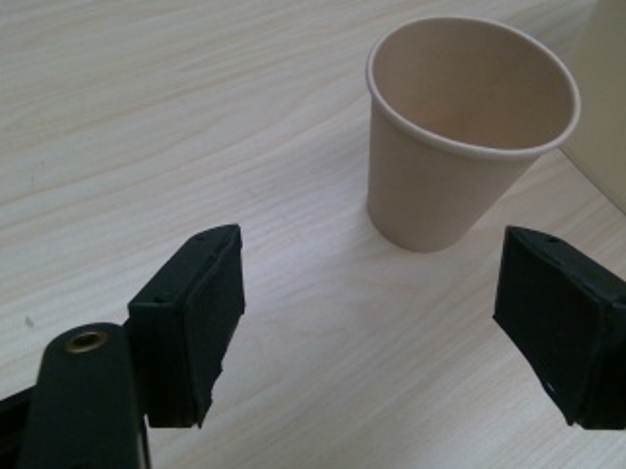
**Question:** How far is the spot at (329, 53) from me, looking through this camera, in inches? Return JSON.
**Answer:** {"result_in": 10.8}

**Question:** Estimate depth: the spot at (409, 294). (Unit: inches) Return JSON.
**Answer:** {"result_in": 7.6}

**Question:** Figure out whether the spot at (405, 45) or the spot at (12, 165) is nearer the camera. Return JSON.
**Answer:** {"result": "spot at (405, 45)"}

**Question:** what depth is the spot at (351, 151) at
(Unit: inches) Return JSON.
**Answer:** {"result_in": 9.2}

